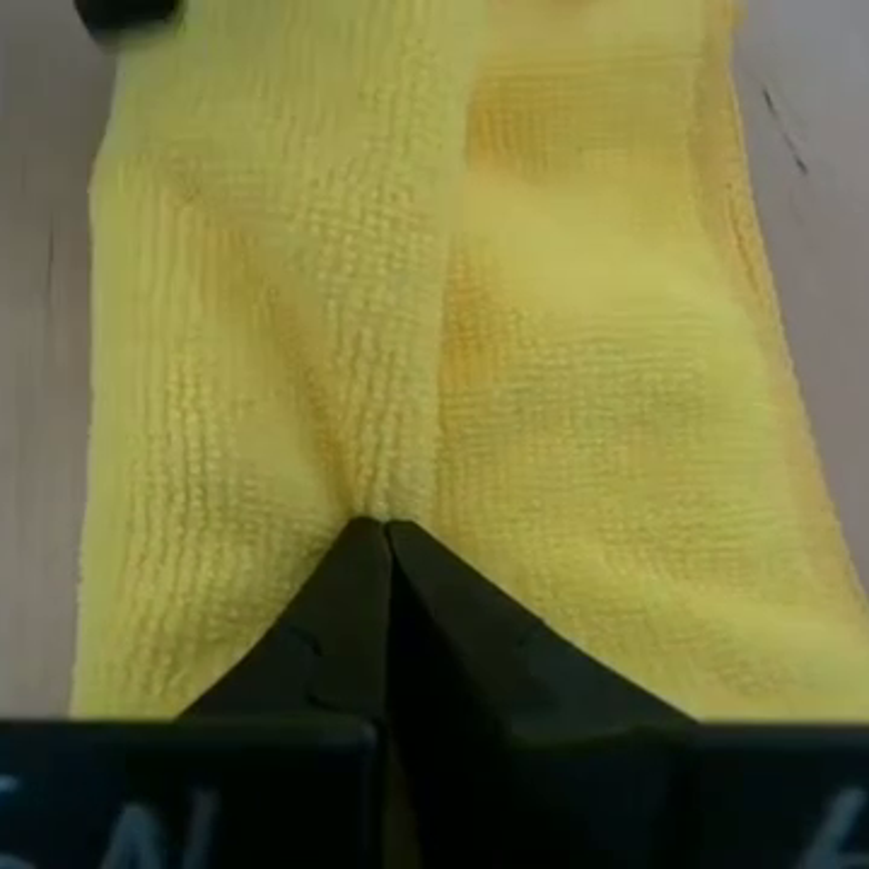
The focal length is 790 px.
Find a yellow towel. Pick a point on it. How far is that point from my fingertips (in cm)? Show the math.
Where the fingertips would meet: at (404, 566), depth ≈ 10.9 cm
Yellow towel: at (440, 317), depth ≈ 11.2 cm
Ahead = object depth - fingertip depth = 11.2 - 10.9 = 0.3 cm
Right of the fingertips ≈ 0.5 cm
Down from the fingertips ≈ -3.5 cm
Distance = sqrt(ahead^2 + right^2 + down^2) = sqrt(0.3^2 + 0.5^2 + (-3.5)^2) = 3.5 cm
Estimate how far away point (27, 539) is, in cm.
10.3
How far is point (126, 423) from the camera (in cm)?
10.2
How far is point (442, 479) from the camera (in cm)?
10.8
